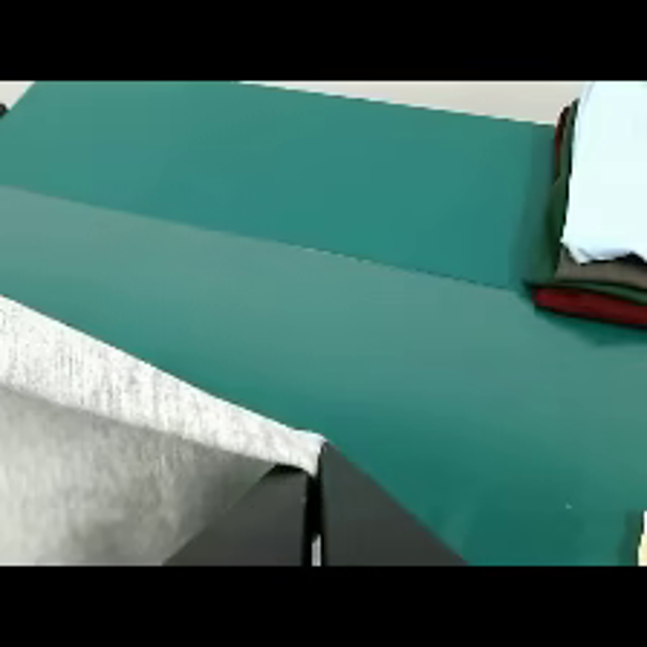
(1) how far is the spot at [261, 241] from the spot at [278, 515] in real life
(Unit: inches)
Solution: 26.4 in
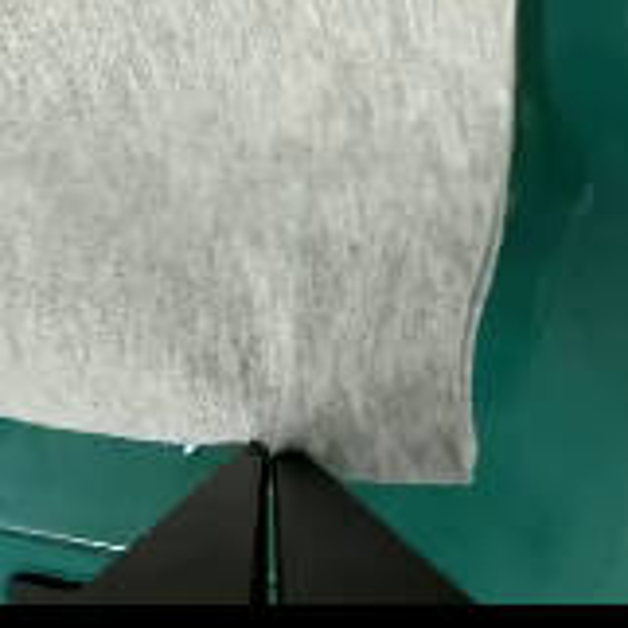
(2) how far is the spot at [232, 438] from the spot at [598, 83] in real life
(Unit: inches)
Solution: 4.6 in
